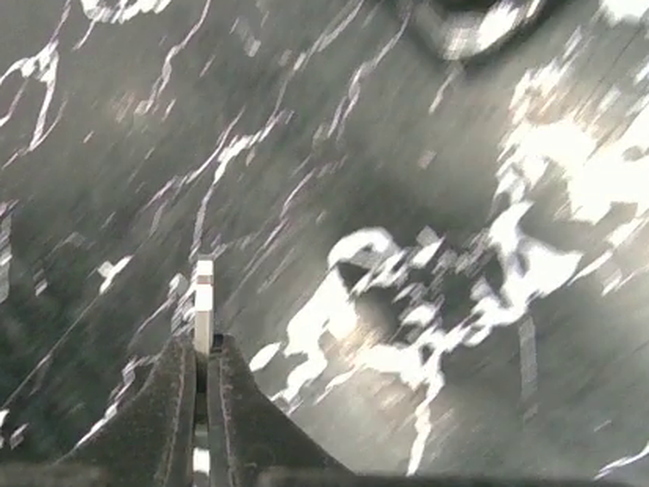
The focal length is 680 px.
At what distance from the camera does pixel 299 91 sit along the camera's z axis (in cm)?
23.7

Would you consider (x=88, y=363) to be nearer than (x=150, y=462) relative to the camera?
No

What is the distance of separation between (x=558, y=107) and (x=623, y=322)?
2.62 inches

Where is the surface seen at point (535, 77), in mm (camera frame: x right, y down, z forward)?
(62, -50, 219)

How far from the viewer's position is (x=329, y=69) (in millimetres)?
234

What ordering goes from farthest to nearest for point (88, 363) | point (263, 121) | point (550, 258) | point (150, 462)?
point (88, 363) → point (263, 121) → point (550, 258) → point (150, 462)

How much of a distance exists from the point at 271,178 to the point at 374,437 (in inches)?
3.79

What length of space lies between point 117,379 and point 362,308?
103 mm

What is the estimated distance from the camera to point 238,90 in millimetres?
243

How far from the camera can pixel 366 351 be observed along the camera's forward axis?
23.6 cm

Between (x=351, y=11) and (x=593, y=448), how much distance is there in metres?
0.157

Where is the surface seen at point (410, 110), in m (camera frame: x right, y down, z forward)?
(0.027, -0.043, 0.228)

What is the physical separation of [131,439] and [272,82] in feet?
0.574

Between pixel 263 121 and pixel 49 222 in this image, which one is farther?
pixel 49 222

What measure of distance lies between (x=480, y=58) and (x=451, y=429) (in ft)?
0.388

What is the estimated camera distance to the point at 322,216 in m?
0.237

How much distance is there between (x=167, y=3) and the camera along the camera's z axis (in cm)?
24.7

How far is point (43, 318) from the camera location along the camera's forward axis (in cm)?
26.9

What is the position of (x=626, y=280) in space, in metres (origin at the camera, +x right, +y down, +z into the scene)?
(0.087, 0.011, 0.216)

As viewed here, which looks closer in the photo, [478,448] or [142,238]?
[478,448]

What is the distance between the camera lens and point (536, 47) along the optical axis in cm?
21.8

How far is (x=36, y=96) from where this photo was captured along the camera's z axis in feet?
0.866

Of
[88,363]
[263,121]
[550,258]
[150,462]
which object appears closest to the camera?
[150,462]
